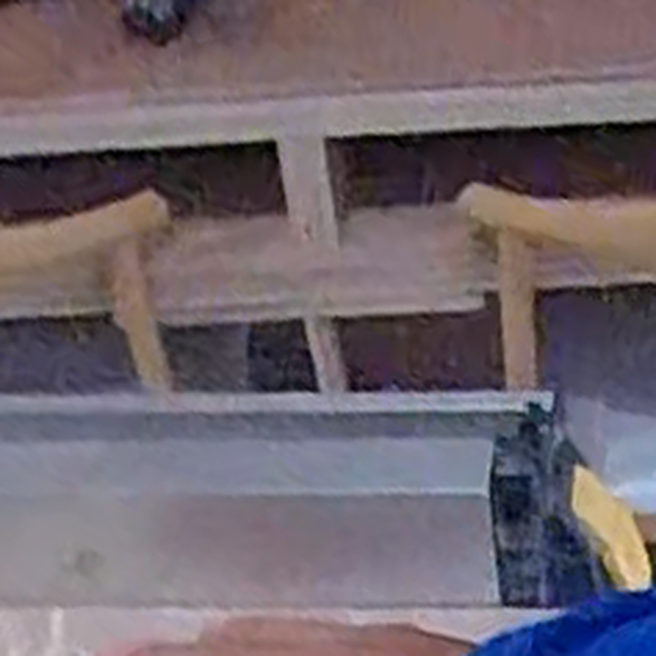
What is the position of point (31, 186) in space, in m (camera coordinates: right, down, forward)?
(-0.214, -0.102, 1.261)

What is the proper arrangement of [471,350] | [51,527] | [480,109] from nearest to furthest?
[51,527]
[480,109]
[471,350]

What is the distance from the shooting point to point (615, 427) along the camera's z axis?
1.427 m

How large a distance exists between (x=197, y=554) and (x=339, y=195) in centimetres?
63.1

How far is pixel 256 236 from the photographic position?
4.184 ft

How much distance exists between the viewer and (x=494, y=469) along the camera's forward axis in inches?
24.10

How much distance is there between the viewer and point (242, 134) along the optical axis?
1205 millimetres

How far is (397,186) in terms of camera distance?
1.255 meters

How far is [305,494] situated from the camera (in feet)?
2.059

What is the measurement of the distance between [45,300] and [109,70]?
182 millimetres

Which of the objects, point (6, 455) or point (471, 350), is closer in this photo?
point (6, 455)

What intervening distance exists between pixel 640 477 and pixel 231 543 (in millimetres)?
868

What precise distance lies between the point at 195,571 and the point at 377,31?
87.8 centimetres

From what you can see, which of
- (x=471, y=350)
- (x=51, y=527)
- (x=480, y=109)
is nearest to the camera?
(x=51, y=527)

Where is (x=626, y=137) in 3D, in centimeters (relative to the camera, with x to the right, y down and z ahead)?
(22.2, -14.2, 123.8)

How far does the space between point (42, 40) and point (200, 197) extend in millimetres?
164

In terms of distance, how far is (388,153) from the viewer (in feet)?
4.048

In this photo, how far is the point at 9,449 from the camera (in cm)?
67.4

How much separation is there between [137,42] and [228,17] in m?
0.069

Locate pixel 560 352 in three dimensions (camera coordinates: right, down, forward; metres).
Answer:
(0.188, 0.020, 1.347)

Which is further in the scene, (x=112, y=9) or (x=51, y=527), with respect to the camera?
(x=112, y=9)

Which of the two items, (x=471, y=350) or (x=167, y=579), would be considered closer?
(x=167, y=579)

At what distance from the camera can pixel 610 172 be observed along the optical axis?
50.30 inches
